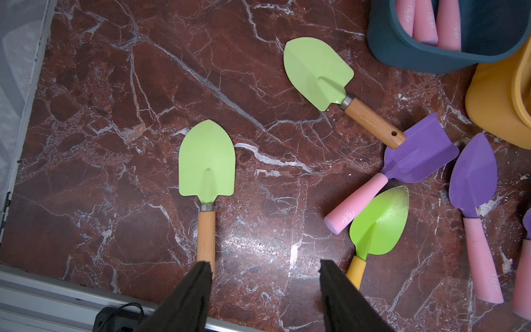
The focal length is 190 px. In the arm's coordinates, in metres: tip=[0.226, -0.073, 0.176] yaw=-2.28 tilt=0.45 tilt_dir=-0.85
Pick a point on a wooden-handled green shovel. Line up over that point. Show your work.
Wooden-handled green shovel: pixel (207, 160)
Where the gripper would land: (256, 200)
Gap right in the picture: about -0.067 m
Gap up in the picture: about 0.055 m
Picture right, in the arm's axes = (cos(yaw), sin(yaw)) = (cos(-2.28), sin(-2.28)) = (-0.651, -0.759)
Picture up, in the arm's axes = (-sin(yaw), cos(yaw)) = (0.759, -0.651)
Move = gap right * picture right + gap up * picture up = -0.067 * (-0.651, -0.759) + 0.055 * (0.759, -0.651) = (0.085, 0.015) m
Target = tip + move = (0.226, -0.073) + (0.085, 0.015) = (0.311, -0.058) m
Distance to move = sqrt(0.085^2 + 0.015^2) = 0.086 m
Lined up before moving (within 0.02 m)? 0.086 >= 0.02, so no
